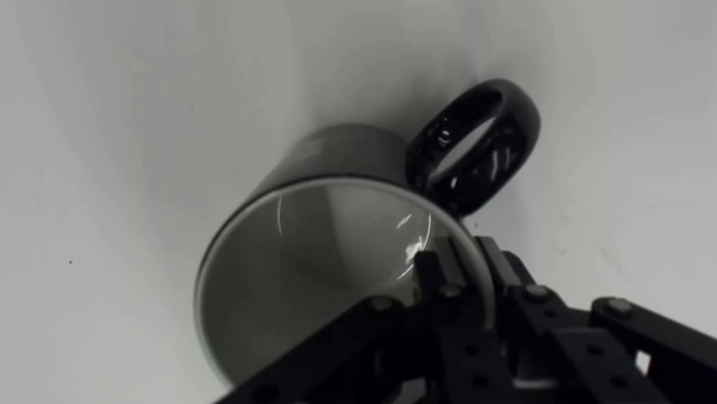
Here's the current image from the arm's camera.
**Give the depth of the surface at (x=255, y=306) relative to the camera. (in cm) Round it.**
19 centimeters

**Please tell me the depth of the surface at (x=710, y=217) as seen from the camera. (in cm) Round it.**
20 centimeters

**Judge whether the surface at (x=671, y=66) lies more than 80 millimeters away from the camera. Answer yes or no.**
Yes

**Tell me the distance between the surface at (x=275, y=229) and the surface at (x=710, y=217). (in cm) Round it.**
19 centimeters

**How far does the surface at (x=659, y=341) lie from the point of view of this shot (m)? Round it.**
0.11 meters

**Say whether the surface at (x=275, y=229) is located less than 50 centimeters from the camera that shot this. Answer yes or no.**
Yes

